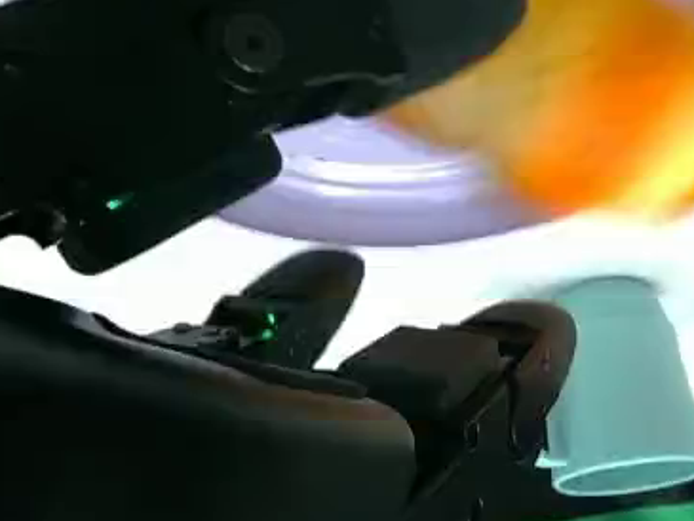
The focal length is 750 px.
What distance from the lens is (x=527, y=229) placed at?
27.0 cm

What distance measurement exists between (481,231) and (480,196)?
13 mm

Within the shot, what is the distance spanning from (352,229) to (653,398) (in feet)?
0.552

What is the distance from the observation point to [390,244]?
0.274 m

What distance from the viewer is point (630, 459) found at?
12.51 inches

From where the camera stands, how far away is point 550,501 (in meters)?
0.819

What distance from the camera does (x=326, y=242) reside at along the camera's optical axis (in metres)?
0.270

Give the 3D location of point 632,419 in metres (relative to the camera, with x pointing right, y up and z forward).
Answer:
(0.129, -0.072, 0.327)

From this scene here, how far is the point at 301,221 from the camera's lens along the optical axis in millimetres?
268

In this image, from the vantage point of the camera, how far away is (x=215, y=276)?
353mm

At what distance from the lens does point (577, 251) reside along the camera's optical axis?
0.346 m

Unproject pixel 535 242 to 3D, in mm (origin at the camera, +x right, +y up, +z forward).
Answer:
(87, 8, 337)

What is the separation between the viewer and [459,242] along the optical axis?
0.272 metres

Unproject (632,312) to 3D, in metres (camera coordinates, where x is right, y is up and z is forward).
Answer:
(0.142, -0.026, 0.358)
